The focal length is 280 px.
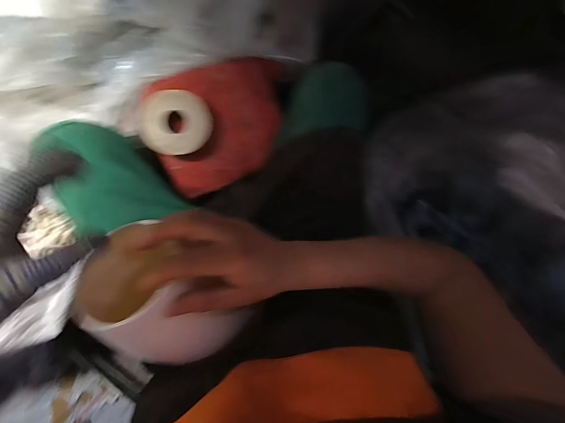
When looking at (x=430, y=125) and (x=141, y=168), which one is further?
(x=430, y=125)

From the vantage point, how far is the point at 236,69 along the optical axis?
45.6 cm

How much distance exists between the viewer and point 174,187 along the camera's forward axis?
0.479 m

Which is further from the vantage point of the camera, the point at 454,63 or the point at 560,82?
the point at 454,63

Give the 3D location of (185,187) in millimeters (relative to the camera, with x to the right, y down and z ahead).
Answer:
(-168, -42, 482)

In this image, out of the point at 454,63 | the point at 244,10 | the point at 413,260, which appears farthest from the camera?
the point at 454,63

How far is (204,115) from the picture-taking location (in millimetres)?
437

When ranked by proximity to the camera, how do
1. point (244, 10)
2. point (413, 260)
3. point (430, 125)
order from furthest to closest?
point (430, 125)
point (244, 10)
point (413, 260)

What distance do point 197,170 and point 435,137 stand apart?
48.6cm

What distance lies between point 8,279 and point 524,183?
0.747 meters

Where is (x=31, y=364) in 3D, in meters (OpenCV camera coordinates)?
(-0.547, 0.332, 0.604)

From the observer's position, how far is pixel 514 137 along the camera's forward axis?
0.532 meters

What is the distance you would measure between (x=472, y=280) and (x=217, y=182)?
38.9 cm

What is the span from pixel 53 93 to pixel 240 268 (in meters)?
0.497

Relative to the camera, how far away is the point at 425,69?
0.858m

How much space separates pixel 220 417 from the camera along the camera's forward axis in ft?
0.667

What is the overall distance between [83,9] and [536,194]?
0.838 meters

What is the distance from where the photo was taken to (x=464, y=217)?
1.744 ft

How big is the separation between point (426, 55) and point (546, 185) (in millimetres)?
546

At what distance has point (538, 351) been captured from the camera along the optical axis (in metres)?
0.238

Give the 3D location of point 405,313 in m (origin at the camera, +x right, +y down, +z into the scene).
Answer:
(0.141, 0.117, 0.320)

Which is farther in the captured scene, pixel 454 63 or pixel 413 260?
pixel 454 63

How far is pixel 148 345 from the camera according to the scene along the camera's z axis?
0.267 meters
